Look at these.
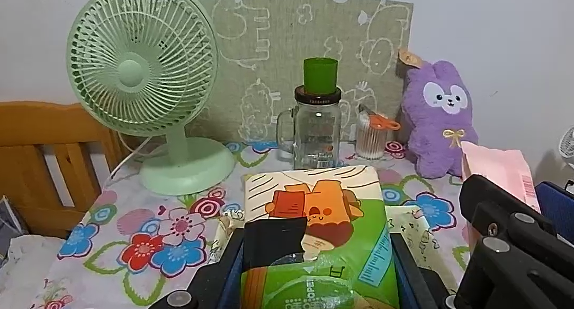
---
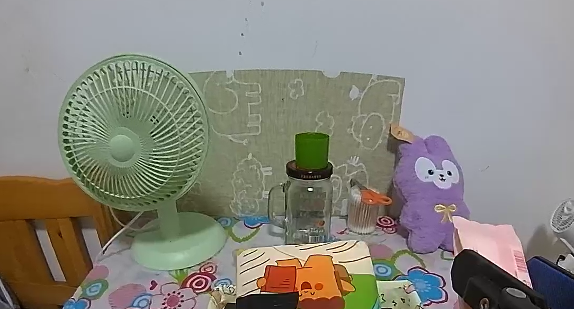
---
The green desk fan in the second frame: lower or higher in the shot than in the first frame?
Lower
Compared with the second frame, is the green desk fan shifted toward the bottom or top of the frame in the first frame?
Top
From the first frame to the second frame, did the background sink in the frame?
Yes
